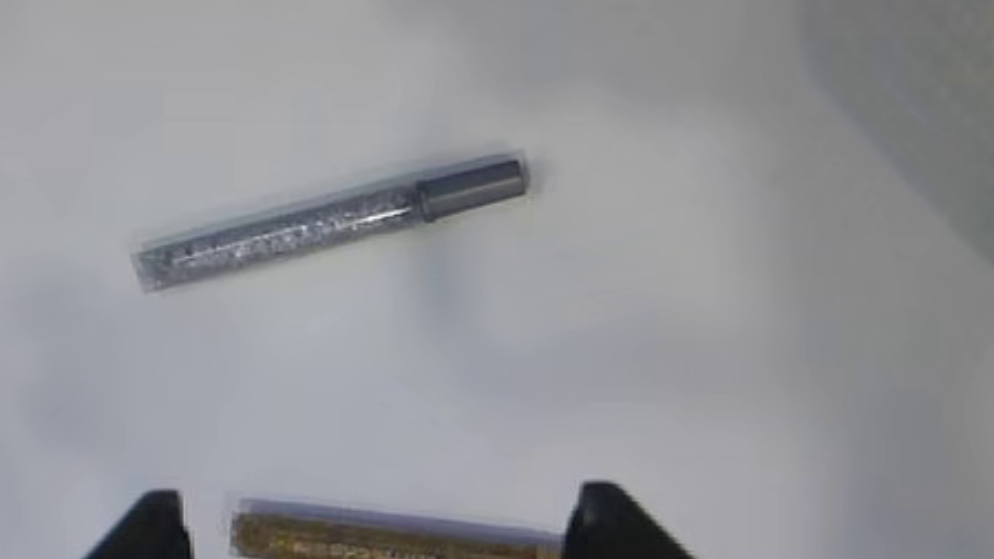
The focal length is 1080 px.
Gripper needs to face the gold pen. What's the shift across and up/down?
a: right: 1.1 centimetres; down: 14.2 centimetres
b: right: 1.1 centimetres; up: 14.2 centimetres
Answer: a
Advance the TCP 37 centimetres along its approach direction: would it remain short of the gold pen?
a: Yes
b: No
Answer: b
